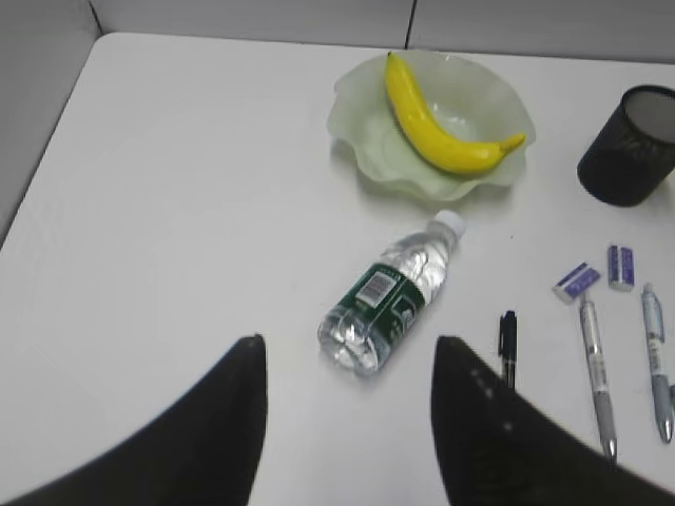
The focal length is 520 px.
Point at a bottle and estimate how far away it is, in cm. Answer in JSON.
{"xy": [364, 327], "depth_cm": 40.6}
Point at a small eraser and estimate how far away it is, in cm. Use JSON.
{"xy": [575, 284], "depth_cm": 49.0}
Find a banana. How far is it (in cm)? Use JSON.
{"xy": [454, 155], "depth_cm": 53.7}
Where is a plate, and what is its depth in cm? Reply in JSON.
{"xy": [475, 104], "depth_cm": 60.0}
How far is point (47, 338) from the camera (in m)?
0.443
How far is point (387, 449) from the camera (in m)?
0.407
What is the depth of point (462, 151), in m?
0.534
